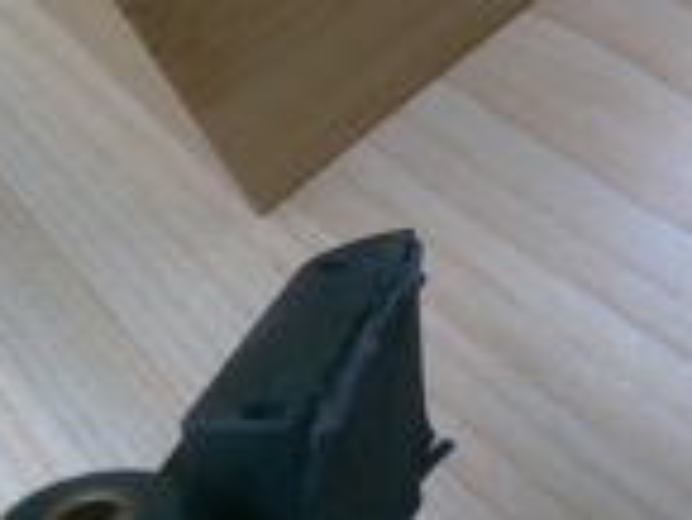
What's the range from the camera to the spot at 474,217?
14.3 centimetres
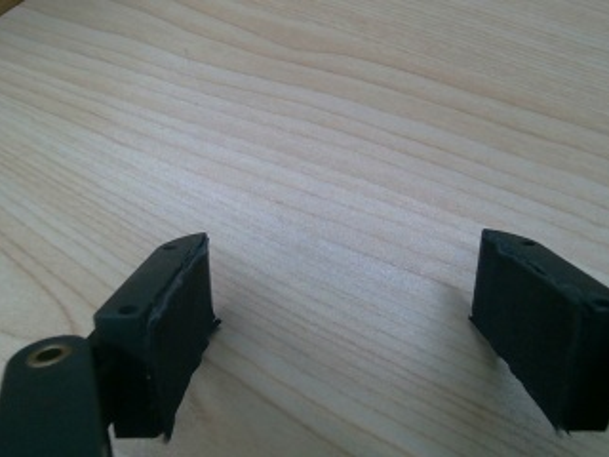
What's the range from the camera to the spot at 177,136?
13.6 centimetres
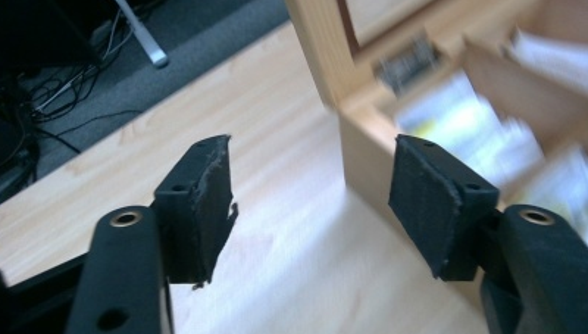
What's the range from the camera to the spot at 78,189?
26.5 centimetres
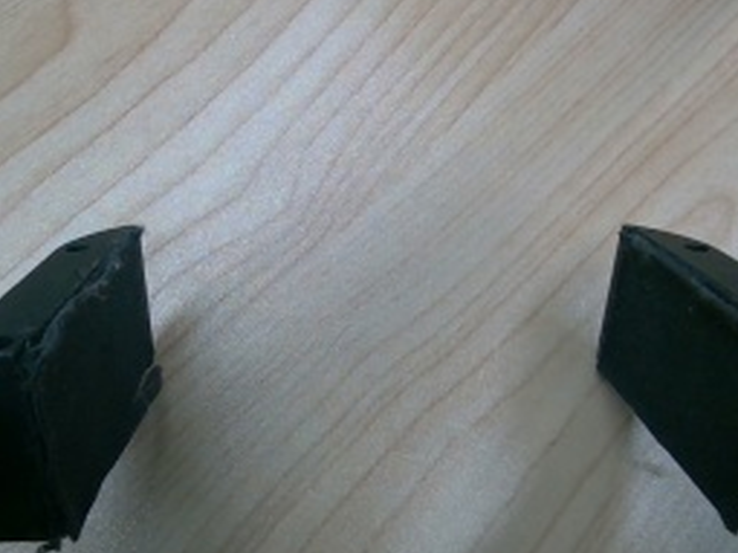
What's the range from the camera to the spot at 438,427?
9.8 centimetres
